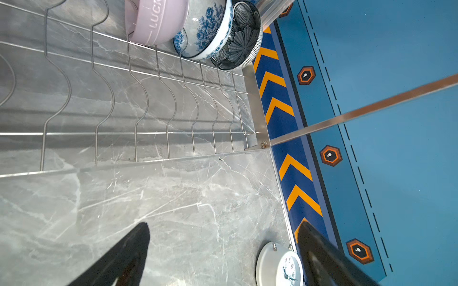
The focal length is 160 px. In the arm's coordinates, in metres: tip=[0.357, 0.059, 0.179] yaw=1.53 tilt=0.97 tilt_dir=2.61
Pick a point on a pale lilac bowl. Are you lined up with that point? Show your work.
Pale lilac bowl: at (155, 19)
Where the gripper would land if it went straight down: (155, 214)
Error right in the image ≈ -0.054 m
Error up in the image ≈ 0.204 m
Image right, in the arm's axes = (cos(yaw), sin(yaw)) = (cos(1.53), sin(1.53)) = (0.041, 0.999)
Image up, in the arm's axes = (-sin(yaw), cos(yaw)) = (-0.999, 0.041)
Move = error right × image right + error up × image up = -0.054 × (0.041, 0.999) + 0.204 × (-0.999, 0.041) = (-0.206, -0.046) m
Target = tip + move = (0.357, 0.059) + (-0.206, -0.046) = (0.151, 0.013) m
Distance to move = √((-0.206)² + (-0.046)²) = 0.211 m
Lined up (within 0.02 m)? 0.211 ≥ 0.02, so no
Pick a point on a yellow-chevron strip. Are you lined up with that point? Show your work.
Yellow-chevron strip: at (290, 161)
Where the gripper would land if it went straight down: (155, 214)
Error right in the image ≈ 0.353 m
Error up in the image ≈ 0.122 m
Image right, in the arm's axes = (cos(yaw), sin(yaw)) = (cos(1.53), sin(1.53)) = (0.041, 0.999)
Image up, in the arm's axes = (-sin(yaw), cos(yaw)) = (-0.999, 0.041)
Move = error right × image right + error up × image up = 0.353 × (0.041, 0.999) + 0.122 × (-0.999, 0.041) = (-0.107, 0.358) m
Target = tip + move = (0.357, 0.059) + (-0.107, 0.358) = (0.250, 0.417) m
Distance to move = √((-0.107)² + 0.358²) = 0.374 m
Lined up (within 0.02 m)? 0.374 ≥ 0.02, so no
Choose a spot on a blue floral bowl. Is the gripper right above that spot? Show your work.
Blue floral bowl: at (202, 37)
Where the gripper would land if it went straight down: (155, 214)
Error right in the image ≈ 0.029 m
Error up in the image ≈ 0.286 m
Image right, in the arm's axes = (cos(yaw), sin(yaw)) = (cos(1.53), sin(1.53)) = (0.041, 0.999)
Image up, in the arm's axes = (-sin(yaw), cos(yaw)) = (-0.999, 0.041)
Move = error right × image right + error up × image up = 0.029 × (0.041, 0.999) + 0.286 × (-0.999, 0.041) = (-0.285, 0.041) m
Target = tip + move = (0.357, 0.059) + (-0.285, 0.041) = (0.072, 0.100) m
Distance to move = √((-0.285)² + 0.041²) = 0.288 m
Lined up (within 0.02 m)? 0.288 ≥ 0.02, so no
